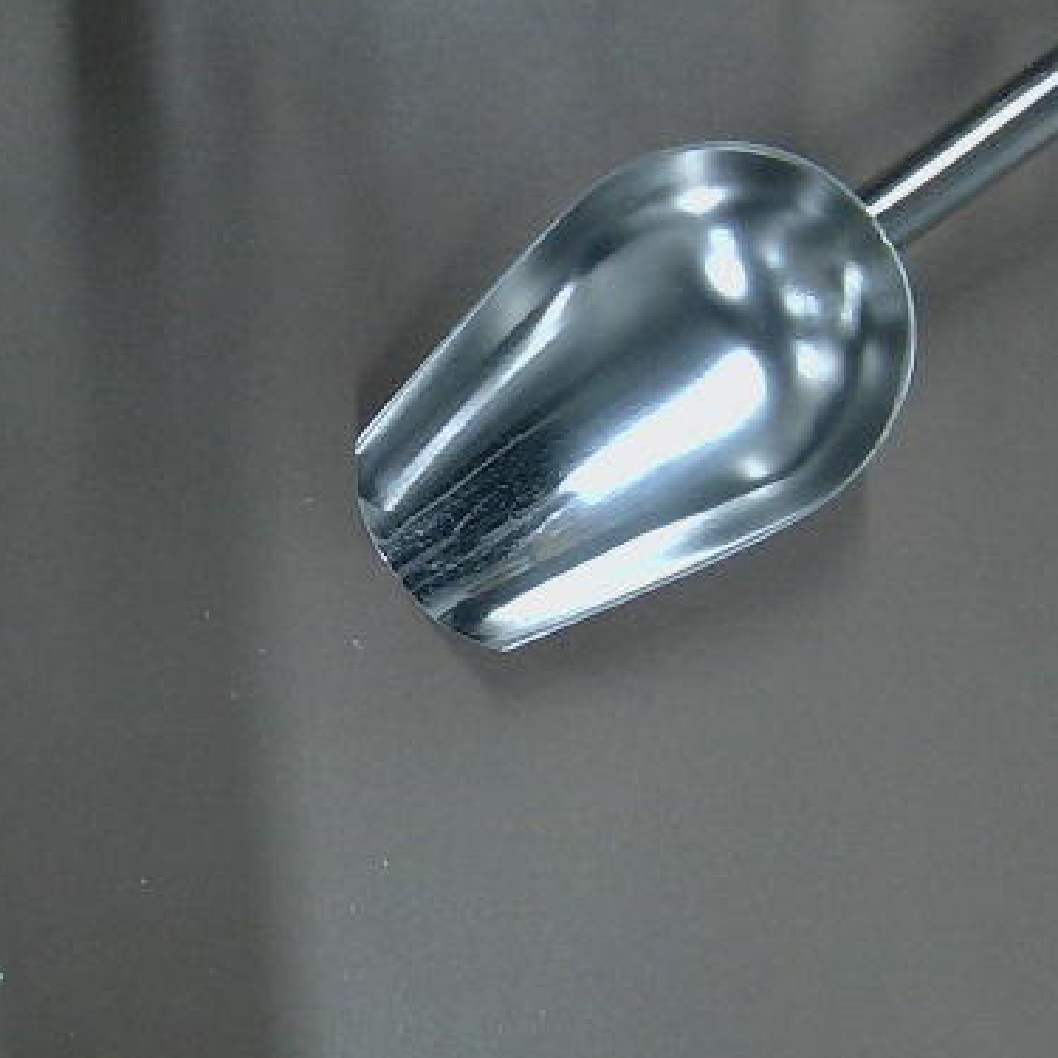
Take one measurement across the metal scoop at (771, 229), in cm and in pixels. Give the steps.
True span ≈ 7.7 cm
Endpoints: (688, 147), (912, 370)
Span in the image = √((912 - 688)² + (370 - 147)²) = 316 px
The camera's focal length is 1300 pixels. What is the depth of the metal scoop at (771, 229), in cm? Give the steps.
Distance from the camera = focal length × true span / span in the image = 1300 × 7.7 / 316 = 31.7 cm
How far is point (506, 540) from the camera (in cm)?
35.2
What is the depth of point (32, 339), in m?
0.38
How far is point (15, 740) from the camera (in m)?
0.38
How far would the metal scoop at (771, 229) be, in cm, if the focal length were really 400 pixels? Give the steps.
Distance from the camera = focal length × true span / span in the image = 400 × 7.7 / 316 = 9.7 cm
